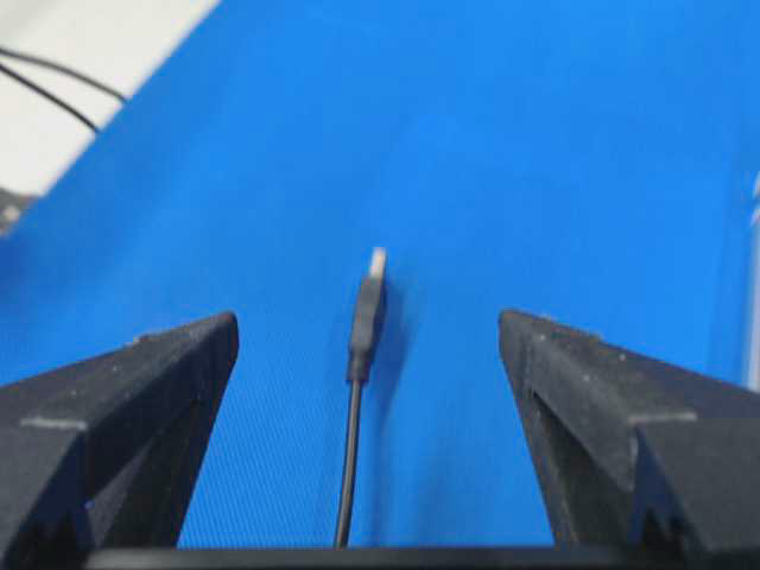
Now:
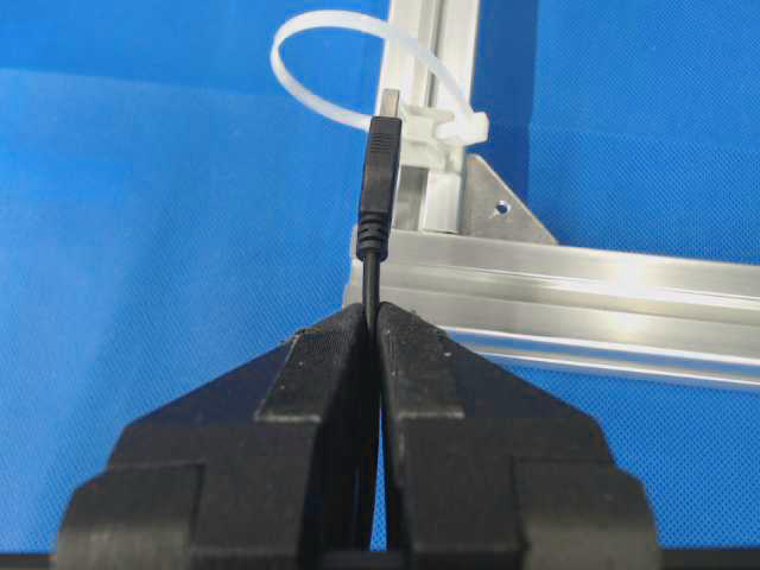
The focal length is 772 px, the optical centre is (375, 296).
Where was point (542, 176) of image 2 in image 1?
out of view
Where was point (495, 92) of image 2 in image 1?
out of view
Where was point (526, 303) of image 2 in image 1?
out of view
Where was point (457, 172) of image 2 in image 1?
out of view
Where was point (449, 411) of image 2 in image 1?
on the gripper
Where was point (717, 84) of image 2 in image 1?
out of view
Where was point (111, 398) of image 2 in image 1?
out of view
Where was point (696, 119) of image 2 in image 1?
out of view
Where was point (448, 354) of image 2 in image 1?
on the gripper
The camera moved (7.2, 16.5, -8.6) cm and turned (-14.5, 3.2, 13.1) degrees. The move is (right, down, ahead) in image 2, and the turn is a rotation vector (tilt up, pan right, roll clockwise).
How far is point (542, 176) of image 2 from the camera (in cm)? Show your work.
In image 1: out of view, so can't triangulate
Depth ~ 26.2 cm
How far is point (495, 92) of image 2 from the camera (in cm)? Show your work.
In image 1: out of view, so can't triangulate
Depth ~ 27.5 cm
